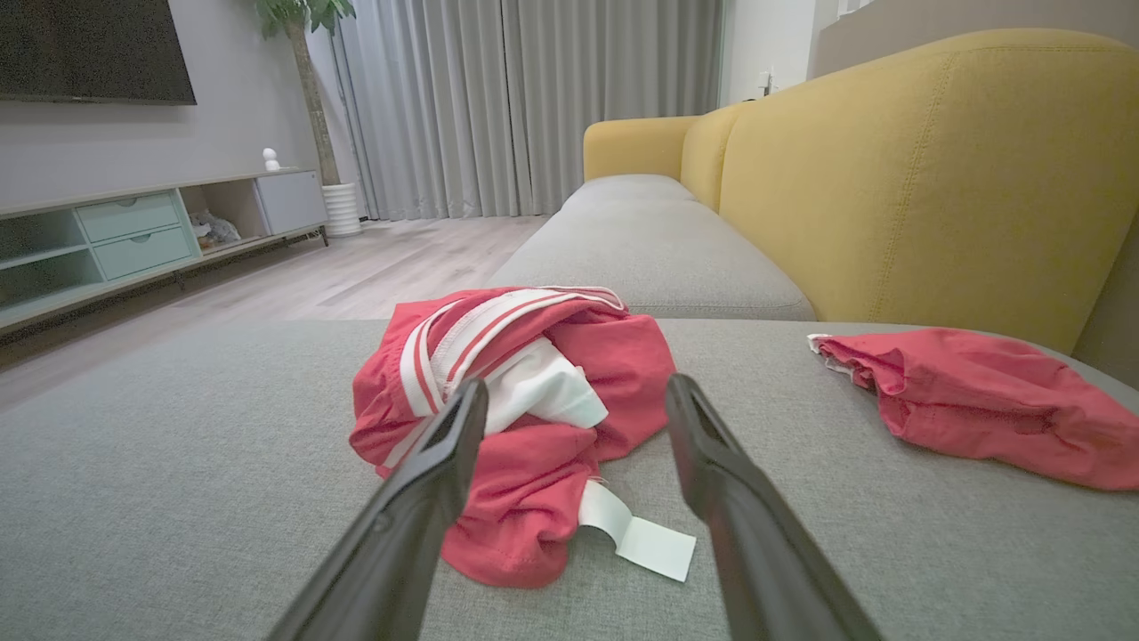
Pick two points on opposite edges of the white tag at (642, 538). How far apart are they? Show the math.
Actual span ≈ 5.9 cm
Endpoints: (581, 504), (688, 564)
Apparent span = sqrt((688 - 581)^2 + (564 - 504)^2) = 123 px
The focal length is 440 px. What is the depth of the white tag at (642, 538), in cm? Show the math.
Depth = focal length * actual span / apparent span = 440 * 5.9 / 123 = 21.1 cm
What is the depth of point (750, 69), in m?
2.34
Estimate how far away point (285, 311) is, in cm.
178.1
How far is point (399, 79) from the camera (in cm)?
346.6
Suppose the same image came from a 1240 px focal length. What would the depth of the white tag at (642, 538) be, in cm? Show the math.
Depth = focal length * actual span / apparent span = 1240 * 5.9 / 123 = 59.5 cm
